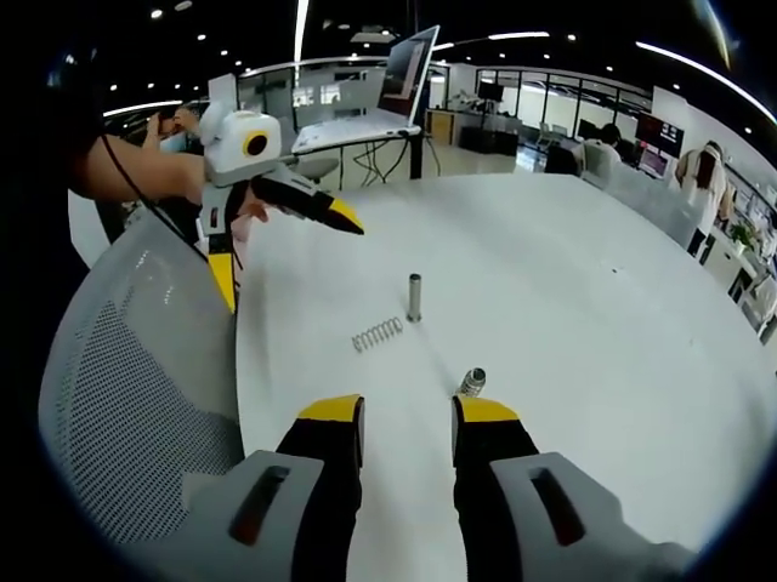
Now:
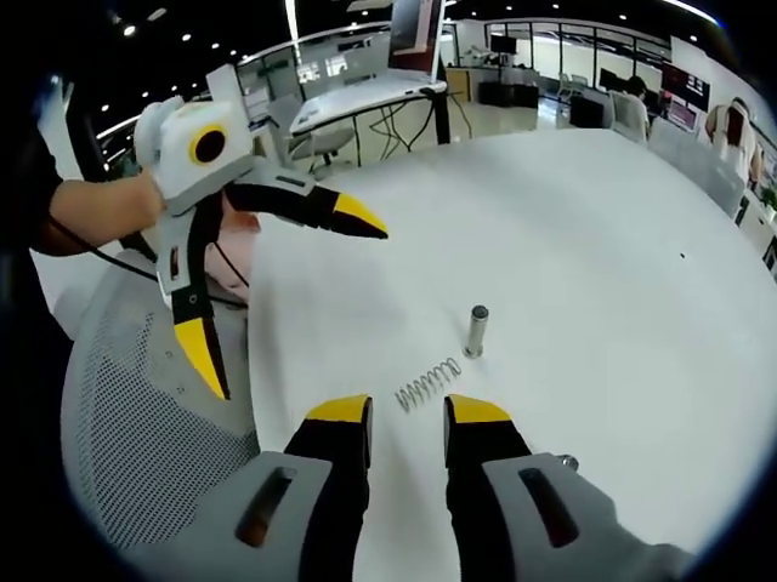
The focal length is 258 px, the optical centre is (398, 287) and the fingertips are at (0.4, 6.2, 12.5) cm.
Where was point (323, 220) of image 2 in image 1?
[320, 215]
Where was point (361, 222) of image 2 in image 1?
[346, 220]
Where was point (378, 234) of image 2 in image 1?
[357, 231]
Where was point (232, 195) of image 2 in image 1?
[255, 187]
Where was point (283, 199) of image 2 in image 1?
[294, 195]
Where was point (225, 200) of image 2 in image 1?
[249, 189]
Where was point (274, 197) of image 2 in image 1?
[288, 193]
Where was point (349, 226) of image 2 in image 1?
[337, 222]
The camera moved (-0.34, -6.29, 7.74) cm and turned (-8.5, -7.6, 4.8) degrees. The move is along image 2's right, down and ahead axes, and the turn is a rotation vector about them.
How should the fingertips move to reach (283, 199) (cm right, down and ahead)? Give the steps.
Same point in image 1: (294, 195)
Lens distortion: too large to triangulate
Estimated depth ≈ 16.5 cm
Right of the camera ≈ -8.3 cm
Down from the camera ≈ -6.4 cm
Offset = (right, down, depth) - fingertips = (-8.3, -6.4, 16.5) - (0.4, 6.2, 12.5) = (-8.7, -12.6, 4.0) cm
Would the fingertips close on that exact spot? no
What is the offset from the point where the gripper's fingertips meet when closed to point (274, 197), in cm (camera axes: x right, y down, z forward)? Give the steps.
Same point in image 1: (288, 193)
Lens distortion: too large to triangulate
Estimated depth ≈ 16.3 cm
Right of the camera ≈ -8.9 cm
Down from the camera ≈ -6.6 cm
Offset = (right, down, depth) - fingertips = (-8.9, -6.6, 16.3) - (0.4, 6.2, 12.5) = (-9.3, -12.8, 3.8) cm
Would the fingertips close on that exact spot? no
